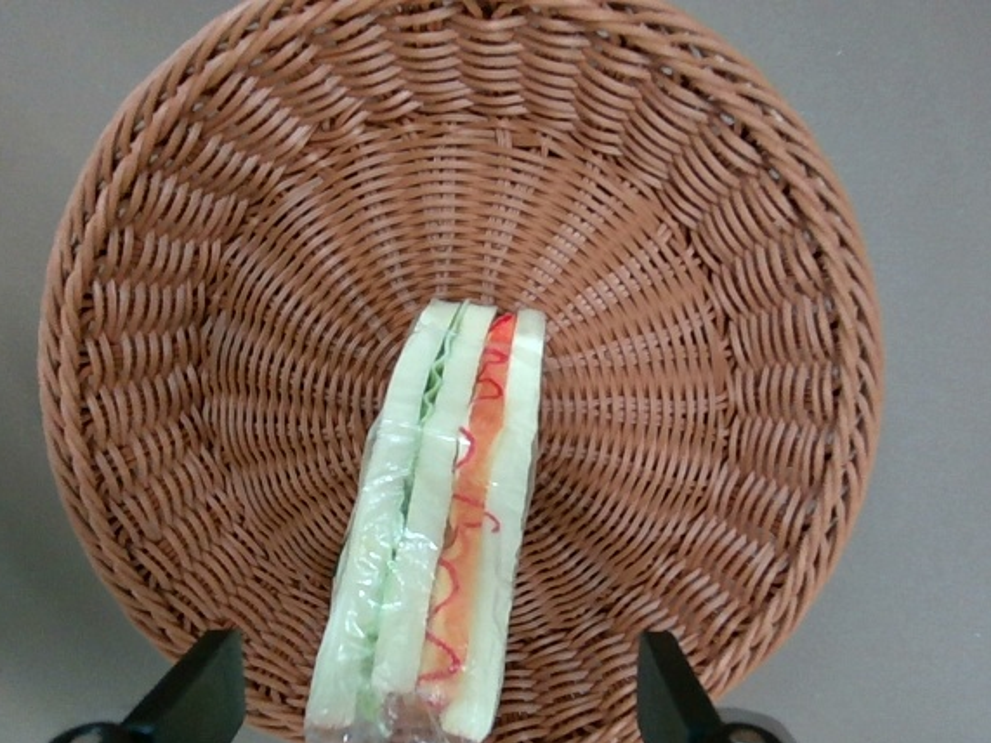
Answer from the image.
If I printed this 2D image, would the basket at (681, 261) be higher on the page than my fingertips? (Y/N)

Y.

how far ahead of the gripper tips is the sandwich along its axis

3.7 centimeters.

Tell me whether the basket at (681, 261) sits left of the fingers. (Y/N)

N.

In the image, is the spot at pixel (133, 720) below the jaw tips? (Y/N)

Y.

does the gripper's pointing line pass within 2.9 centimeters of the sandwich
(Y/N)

Y.

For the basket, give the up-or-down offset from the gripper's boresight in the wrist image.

Up: 9.8 centimeters.

